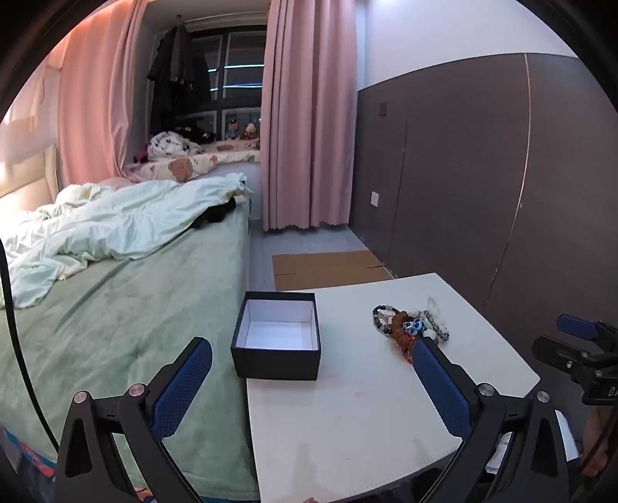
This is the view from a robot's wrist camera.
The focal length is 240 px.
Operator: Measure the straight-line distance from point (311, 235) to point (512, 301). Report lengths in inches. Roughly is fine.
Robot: Point (311, 235) and point (512, 301) are 60 inches apart.
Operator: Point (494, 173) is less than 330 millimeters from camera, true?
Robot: No.
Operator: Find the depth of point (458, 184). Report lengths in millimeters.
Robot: The estimated depth of point (458, 184) from the camera is 786 millimeters.
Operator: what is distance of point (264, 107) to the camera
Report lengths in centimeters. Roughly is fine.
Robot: Point (264, 107) sits 135 centimeters from the camera.
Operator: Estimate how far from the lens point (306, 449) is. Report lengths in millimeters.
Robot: From the viewpoint of this photo, point (306, 449) is 201 millimeters away.
